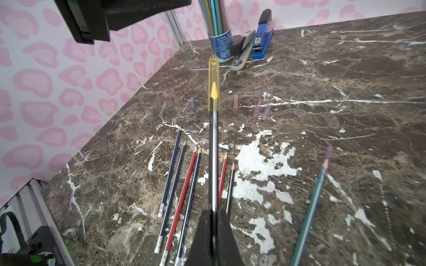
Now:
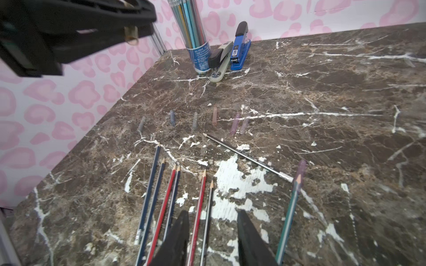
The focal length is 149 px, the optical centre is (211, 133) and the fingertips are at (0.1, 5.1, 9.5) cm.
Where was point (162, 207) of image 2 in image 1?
[184, 185]
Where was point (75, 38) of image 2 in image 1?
[123, 1]
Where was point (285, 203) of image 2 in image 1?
[310, 186]
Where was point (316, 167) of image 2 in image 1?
[344, 153]
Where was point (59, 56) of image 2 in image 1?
[109, 20]
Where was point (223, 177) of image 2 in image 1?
[244, 160]
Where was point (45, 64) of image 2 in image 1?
[97, 28]
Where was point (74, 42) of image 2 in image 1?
[123, 6]
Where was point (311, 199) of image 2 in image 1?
[338, 184]
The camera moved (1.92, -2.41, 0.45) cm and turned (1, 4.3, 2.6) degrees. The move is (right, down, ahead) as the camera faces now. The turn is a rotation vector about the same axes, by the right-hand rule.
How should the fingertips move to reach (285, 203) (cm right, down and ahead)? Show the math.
Match in image 1: (310, 186)
Lens distortion: small, but non-square pixels can throw off triangulation
Depth ≈ 20.5 cm
Right of the camera ≈ 10.3 cm
Down from the camera ≈ 8.9 cm
From the fingertips = (right, down, depth) − fingertips = (10.3, 8.9, 20.5) − (0.1, 5.1, 9.5) = (10.2, 3.8, 11.0) cm
Would the fingertips close on that exact spot? no
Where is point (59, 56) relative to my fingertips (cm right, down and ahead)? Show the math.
Match in image 1: (109, 20)
Lens distortion: small, but non-square pixels can throw off triangulation
Depth ≈ 10.8 cm
Right of the camera ≈ -11.0 cm
Down from the camera ≈ -5.2 cm
From the fingertips = (right, down, depth) − fingertips = (-11.0, -5.2, 10.8) − (0.1, 5.1, 9.5) = (-11.1, -10.3, 1.3) cm
Would the fingertips close on that exact spot? no
